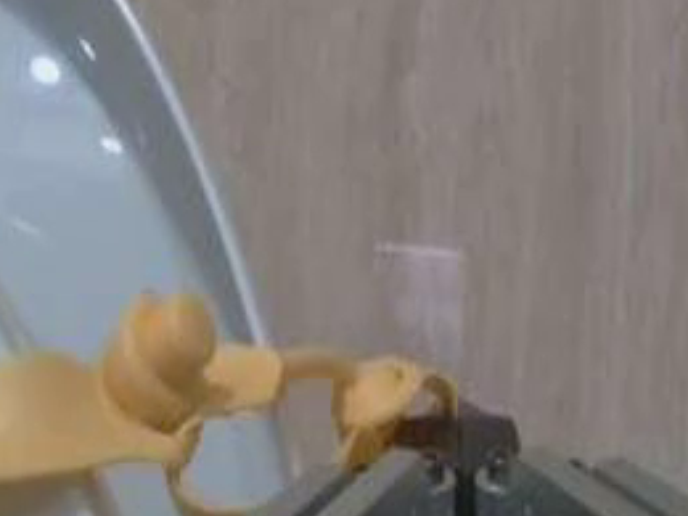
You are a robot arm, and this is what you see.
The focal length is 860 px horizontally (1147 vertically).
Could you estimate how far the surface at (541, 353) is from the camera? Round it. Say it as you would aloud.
Fifty-one centimetres.

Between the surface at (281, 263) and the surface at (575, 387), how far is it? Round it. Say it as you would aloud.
Nineteen centimetres.

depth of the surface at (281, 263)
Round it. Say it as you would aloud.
Fifty-two centimetres.

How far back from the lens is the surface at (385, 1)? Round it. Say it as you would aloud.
Fifty-three centimetres.

